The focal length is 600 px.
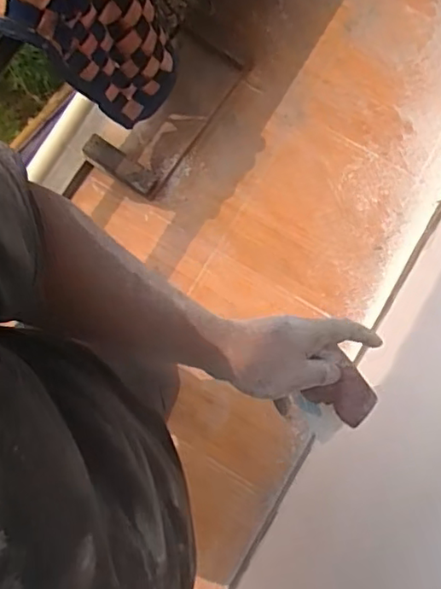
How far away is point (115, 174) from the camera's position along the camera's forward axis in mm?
1364

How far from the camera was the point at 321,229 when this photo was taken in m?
1.396

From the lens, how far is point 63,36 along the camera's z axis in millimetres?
893

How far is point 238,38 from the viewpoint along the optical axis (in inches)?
56.95

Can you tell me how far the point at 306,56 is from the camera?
4.735 feet

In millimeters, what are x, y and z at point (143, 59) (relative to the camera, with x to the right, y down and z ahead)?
(-135, -413, 1041)

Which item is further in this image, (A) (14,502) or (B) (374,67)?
(B) (374,67)

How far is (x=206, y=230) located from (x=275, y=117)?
317 millimetres

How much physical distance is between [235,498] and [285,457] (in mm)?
136

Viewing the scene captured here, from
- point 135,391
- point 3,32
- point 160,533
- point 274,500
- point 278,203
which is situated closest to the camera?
point 160,533

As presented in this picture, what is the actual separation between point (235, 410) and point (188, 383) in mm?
115

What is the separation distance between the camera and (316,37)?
145.9cm

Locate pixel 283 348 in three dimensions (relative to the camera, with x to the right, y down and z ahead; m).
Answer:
(0.054, 0.045, 0.512)

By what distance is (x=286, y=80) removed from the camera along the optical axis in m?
1.430

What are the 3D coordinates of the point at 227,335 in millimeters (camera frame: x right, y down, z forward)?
(6, 32, 496)

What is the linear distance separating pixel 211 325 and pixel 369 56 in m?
1.188

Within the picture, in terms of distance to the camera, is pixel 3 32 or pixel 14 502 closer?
pixel 14 502

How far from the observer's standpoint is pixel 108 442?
1.290 ft

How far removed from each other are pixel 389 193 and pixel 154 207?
55.1cm

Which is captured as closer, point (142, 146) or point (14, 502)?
point (14, 502)

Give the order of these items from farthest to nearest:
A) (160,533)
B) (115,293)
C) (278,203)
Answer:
(278,203) → (115,293) → (160,533)

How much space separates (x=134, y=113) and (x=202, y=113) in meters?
0.313

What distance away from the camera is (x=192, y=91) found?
4.498 ft
